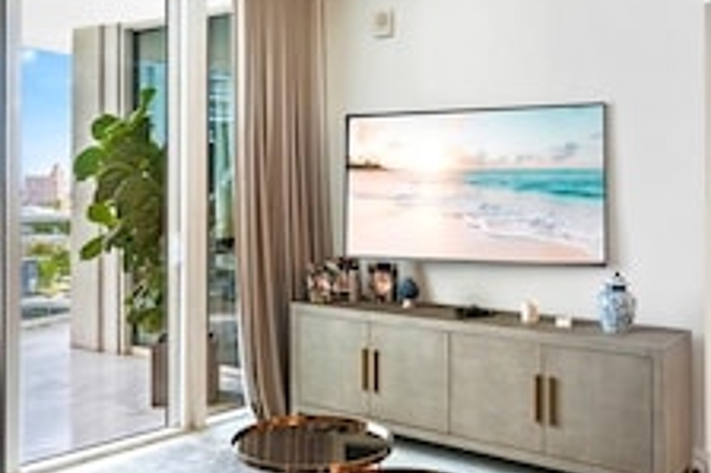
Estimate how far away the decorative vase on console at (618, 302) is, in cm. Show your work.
Edge pixels: (616, 270), (616, 333)
True span ≈ 28.0 cm
Apparent span = 333 - 270 = 63 px
Focal length ≈ 870 px
Distance from the camera = focal length · true span / apparent span = 870 · 28.0 / 63 = 386.7 cm
